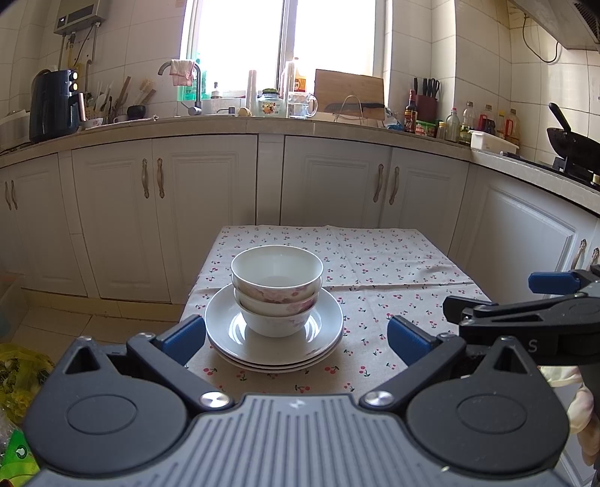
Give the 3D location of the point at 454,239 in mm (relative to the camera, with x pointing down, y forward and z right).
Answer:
(-52, 1079, 686)

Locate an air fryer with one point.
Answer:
[54, 105]

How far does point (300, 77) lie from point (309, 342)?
1283 mm

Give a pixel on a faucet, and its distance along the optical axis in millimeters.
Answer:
[198,90], 1040 millimeters

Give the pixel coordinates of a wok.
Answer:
(574,144)

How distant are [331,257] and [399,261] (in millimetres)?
154

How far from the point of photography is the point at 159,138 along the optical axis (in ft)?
2.608

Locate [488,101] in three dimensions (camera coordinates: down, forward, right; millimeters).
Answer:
(-773, 1028, 987)

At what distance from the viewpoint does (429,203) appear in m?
1.004

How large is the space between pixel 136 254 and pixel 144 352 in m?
1.070

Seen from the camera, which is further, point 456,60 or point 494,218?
point 456,60

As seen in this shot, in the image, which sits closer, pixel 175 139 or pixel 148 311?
pixel 175 139

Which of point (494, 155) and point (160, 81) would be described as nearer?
point (494, 155)

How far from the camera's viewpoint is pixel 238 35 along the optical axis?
1114 millimetres

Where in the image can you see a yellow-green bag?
[19,375]

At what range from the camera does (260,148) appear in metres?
0.858

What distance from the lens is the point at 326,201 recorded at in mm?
968

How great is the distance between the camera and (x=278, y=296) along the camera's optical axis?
0.291m

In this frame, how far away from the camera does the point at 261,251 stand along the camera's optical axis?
0.372m

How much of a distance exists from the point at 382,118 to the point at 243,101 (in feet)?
2.211

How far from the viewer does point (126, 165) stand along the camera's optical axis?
0.817m
